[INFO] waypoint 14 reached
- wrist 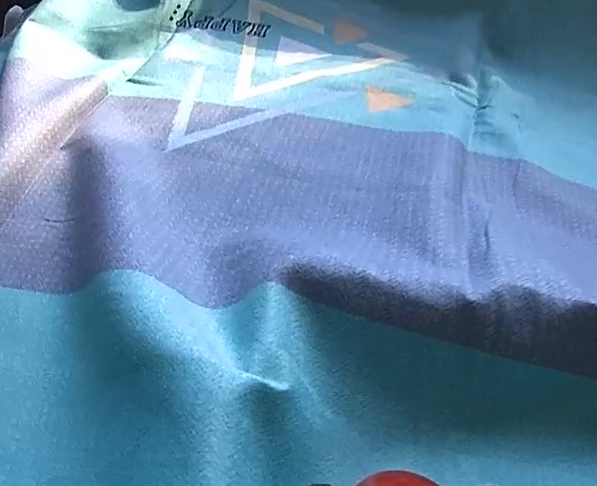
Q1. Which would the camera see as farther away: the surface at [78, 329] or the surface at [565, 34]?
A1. The surface at [565, 34], by depth.

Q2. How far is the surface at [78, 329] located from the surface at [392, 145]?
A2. Roughly 0.19 m in a straight line.

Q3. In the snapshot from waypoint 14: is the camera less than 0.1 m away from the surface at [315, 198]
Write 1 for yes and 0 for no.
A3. 0

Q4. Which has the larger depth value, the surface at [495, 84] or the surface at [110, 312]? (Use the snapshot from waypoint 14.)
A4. The surface at [495, 84] is further away.

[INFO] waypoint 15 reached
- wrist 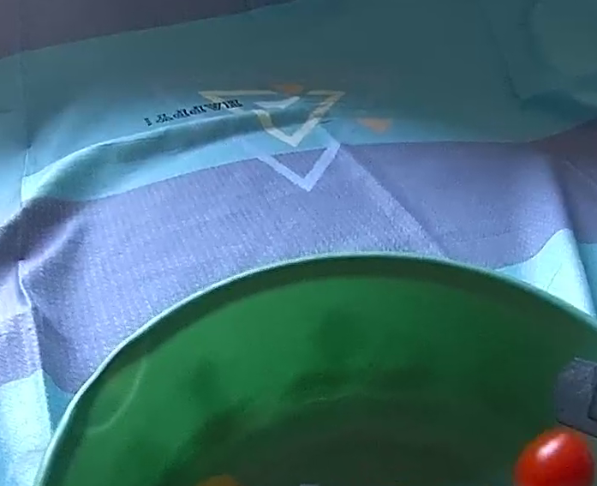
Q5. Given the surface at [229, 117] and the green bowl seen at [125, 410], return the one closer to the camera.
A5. The green bowl seen at [125, 410] is the nearer one.

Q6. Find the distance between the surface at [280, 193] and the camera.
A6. I'd estimate 0.36 m.

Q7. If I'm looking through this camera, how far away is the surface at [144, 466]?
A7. Estimated at 0.16 m.

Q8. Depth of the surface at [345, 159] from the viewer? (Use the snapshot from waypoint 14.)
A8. Estimated at 0.28 m.

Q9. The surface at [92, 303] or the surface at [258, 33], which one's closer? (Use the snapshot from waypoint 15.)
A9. The closer one is the surface at [92, 303].

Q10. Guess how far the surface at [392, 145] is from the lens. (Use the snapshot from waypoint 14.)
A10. 0.29 m.

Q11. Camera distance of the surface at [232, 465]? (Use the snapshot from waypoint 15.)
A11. About 0.19 m.

